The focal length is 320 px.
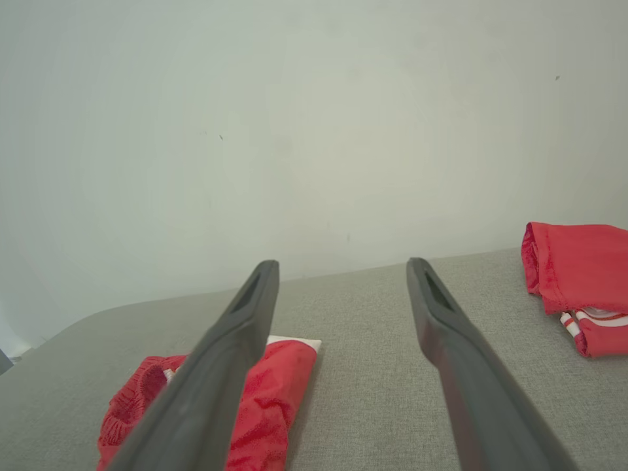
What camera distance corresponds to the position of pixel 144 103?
26.35 inches

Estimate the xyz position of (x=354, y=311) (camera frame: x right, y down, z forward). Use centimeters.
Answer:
(4.9, 9.1, 37.4)

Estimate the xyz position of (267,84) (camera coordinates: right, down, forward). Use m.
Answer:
(-0.077, -0.263, 0.585)

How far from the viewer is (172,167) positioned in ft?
2.295

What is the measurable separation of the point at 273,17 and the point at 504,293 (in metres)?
0.546

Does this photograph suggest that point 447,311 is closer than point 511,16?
Yes

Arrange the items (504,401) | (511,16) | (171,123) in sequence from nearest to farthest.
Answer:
(504,401), (511,16), (171,123)

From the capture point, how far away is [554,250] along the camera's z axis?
297mm

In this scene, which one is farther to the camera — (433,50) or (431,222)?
(431,222)

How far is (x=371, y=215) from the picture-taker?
1.994ft

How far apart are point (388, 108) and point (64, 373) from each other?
62.5cm

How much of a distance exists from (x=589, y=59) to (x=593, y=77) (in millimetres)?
26

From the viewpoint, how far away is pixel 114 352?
0.461m

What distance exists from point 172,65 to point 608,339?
745 millimetres

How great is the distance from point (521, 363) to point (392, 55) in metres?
0.482

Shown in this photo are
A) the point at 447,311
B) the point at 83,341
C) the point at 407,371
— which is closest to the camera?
the point at 447,311

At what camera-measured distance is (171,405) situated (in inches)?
2.46

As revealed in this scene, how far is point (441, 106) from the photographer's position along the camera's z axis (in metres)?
0.512

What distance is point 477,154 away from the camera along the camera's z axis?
517 millimetres

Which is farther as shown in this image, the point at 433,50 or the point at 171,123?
the point at 171,123

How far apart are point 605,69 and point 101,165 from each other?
95.1 cm

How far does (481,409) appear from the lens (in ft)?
0.180

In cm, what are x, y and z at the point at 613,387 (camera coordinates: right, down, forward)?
(21.4, 10.8, 18.8)
